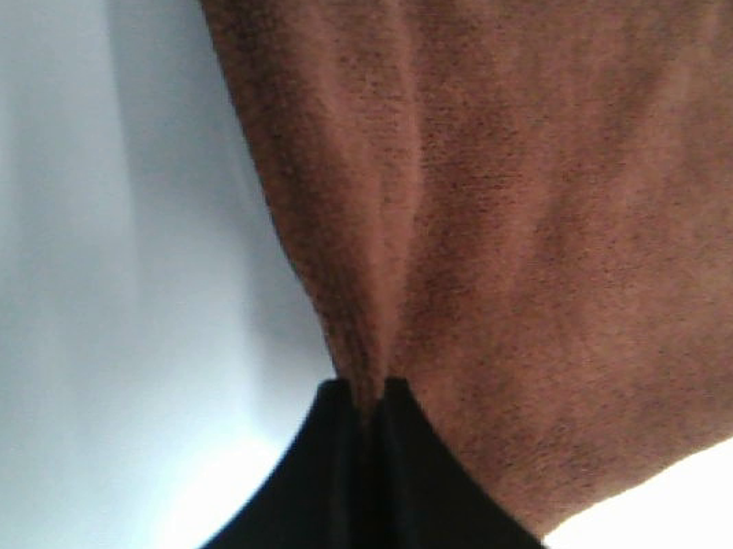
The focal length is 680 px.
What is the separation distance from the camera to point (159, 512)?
0.157 metres

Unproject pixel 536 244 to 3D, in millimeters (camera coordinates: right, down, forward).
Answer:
(43, -8, 173)

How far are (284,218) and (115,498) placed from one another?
0.074 m

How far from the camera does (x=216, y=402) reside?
0.512 feet

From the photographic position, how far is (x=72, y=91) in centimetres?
12.8

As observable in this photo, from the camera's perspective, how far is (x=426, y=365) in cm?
15.8

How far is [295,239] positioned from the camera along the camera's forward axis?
0.133 metres

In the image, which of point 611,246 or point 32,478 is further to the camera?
point 611,246

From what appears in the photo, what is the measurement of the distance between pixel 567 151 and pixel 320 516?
128 mm

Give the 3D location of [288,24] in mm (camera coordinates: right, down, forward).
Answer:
(-15, -48, 127)

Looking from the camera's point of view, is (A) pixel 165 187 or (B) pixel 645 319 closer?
(A) pixel 165 187

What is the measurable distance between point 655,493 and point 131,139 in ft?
0.658

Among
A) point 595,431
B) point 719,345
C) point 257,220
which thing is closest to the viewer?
point 257,220

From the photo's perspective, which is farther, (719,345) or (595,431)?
(719,345)

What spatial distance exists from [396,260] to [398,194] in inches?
0.59

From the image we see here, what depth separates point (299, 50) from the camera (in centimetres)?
12.8

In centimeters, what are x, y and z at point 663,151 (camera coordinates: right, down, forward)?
(8.3, -3.4, 19.0)

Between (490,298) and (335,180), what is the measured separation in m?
0.055

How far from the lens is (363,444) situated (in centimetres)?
10.6

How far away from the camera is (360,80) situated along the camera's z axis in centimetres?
13.8

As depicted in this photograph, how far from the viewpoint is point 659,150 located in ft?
0.621

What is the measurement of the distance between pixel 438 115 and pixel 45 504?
120 millimetres

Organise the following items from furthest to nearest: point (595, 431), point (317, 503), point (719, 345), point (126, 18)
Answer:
point (719, 345)
point (595, 431)
point (126, 18)
point (317, 503)
